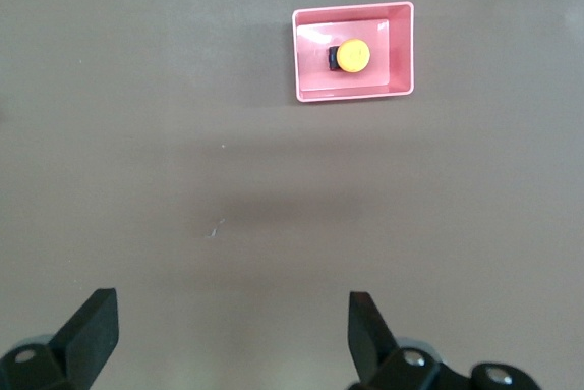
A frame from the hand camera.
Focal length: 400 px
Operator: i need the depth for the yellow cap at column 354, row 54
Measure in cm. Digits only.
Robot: 46.2
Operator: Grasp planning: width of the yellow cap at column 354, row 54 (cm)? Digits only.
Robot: 3.9
